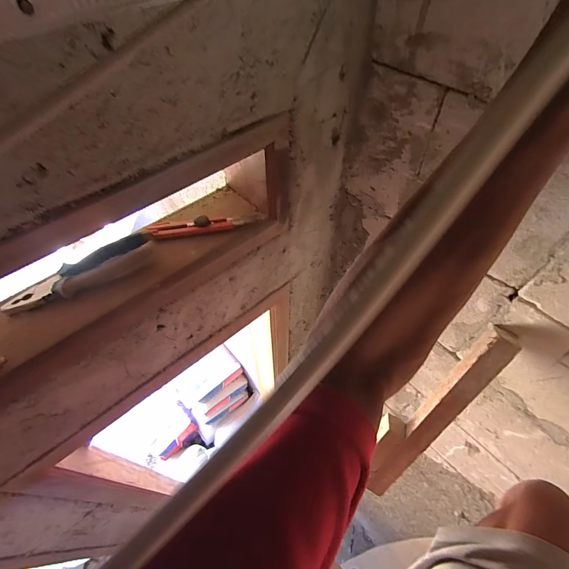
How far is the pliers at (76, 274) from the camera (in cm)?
42.5
